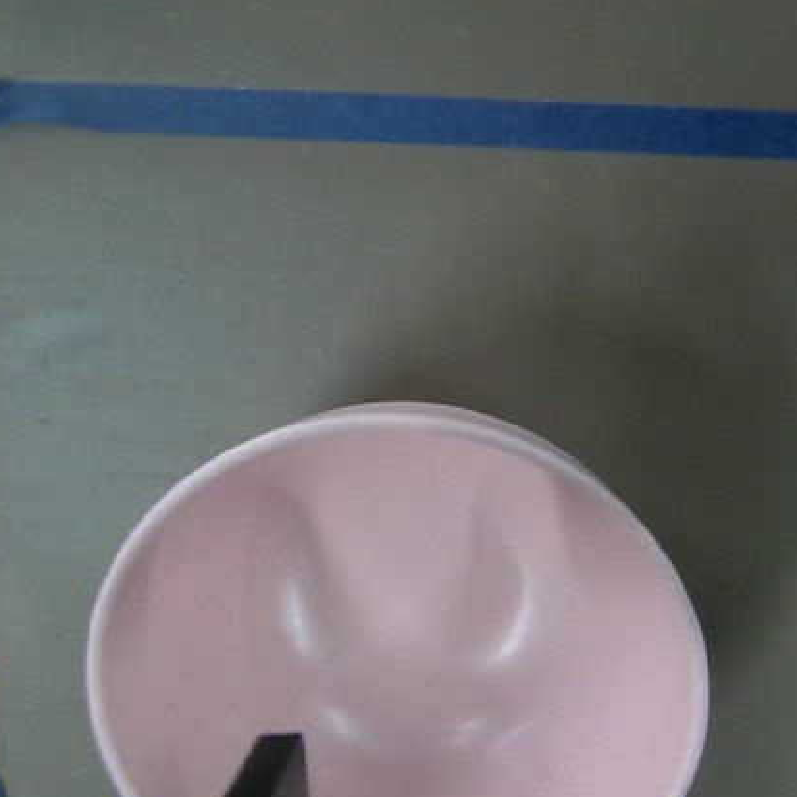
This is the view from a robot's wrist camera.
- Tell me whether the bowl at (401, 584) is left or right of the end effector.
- Left
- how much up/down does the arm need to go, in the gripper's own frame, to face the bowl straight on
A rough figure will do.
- Up: 13 millimeters
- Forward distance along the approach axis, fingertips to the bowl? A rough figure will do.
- About 61 millimeters
